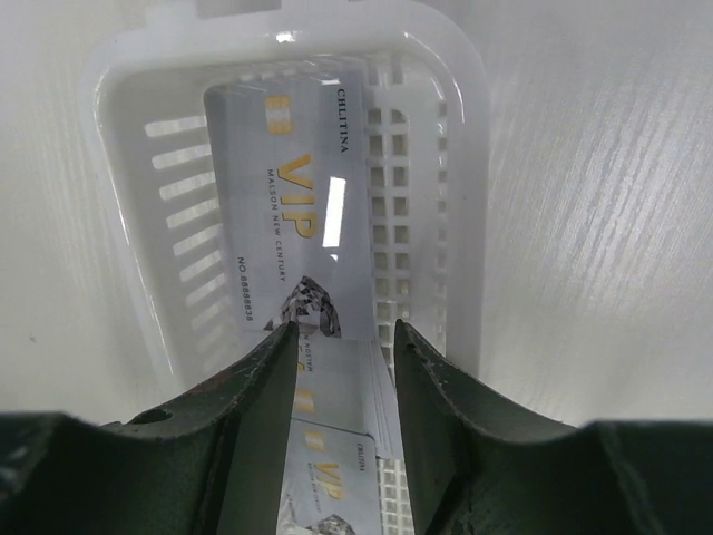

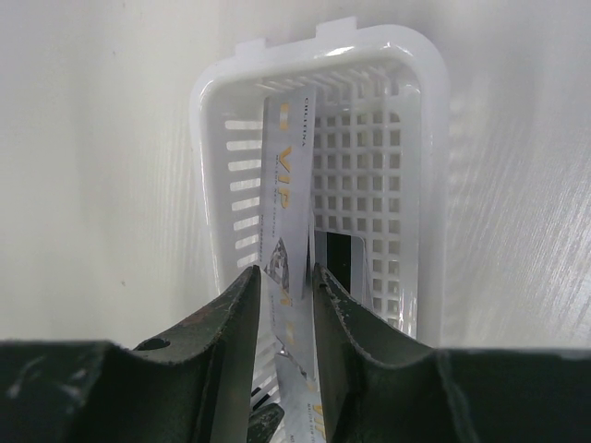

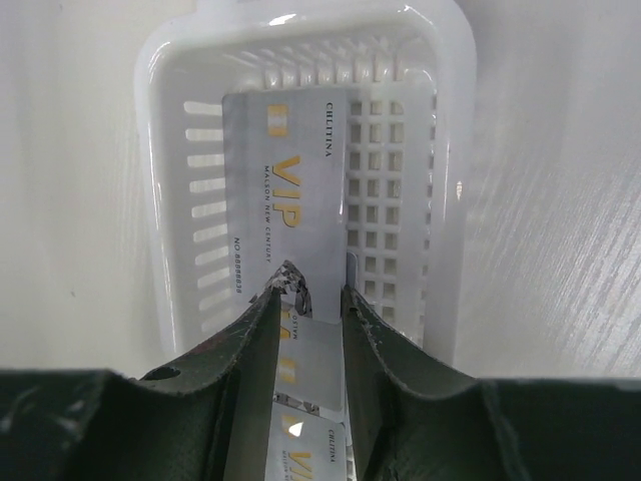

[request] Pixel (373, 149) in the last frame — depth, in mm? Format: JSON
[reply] {"answer_mm": 137}
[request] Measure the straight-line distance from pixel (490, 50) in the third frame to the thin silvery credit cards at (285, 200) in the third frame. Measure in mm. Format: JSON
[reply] {"answer_mm": 84}
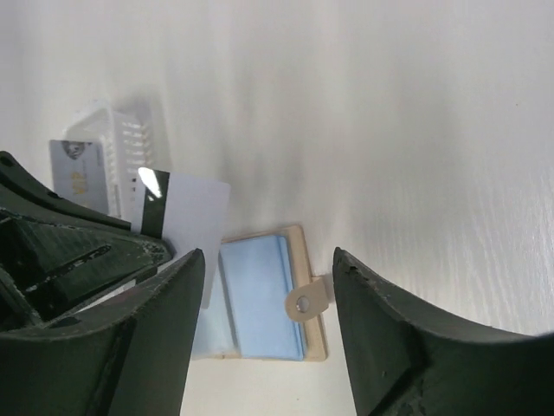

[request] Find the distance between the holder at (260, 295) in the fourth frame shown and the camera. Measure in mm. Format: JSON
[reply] {"answer_mm": 275}
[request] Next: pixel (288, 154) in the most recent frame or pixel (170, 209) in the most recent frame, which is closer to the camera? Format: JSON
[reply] {"answer": "pixel (170, 209) in the most recent frame"}
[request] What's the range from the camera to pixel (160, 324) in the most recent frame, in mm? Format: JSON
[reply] {"answer_mm": 91}
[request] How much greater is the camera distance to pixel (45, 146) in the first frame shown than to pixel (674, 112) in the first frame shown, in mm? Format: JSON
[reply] {"answer_mm": 54}
